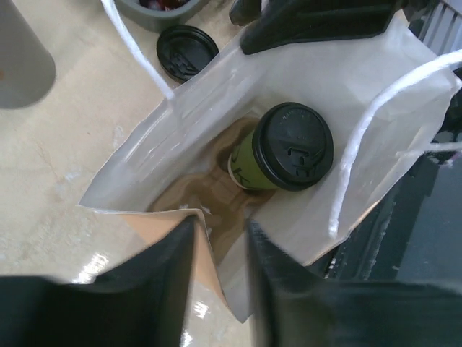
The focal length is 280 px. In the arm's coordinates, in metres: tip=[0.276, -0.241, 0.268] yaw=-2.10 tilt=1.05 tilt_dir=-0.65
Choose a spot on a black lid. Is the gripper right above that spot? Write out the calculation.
Black lid: at (186, 48)
Where the gripper would land: (189, 228)
Error right in the picture ~ -0.014 m
Error up in the picture ~ 0.264 m
Picture right, in the arm's axes = (cos(yaw), sin(yaw)) = (cos(-2.10), sin(-2.10)) = (-0.505, -0.863)
Picture up, in the arm's axes = (-sin(yaw), cos(yaw)) = (0.863, -0.505)
Move = error right * picture right + error up * picture up = -0.014 * (-0.505, -0.863) + 0.264 * (0.863, -0.505) = (0.235, -0.121) m
Target = tip + move = (0.276, -0.241) + (0.235, -0.121) = (0.511, -0.362) m
Length of the move = sqrt(0.235**2 + (-0.121)**2) = 0.264 m
Lined up (within 0.02 m)? 0.264 >= 0.02, so no
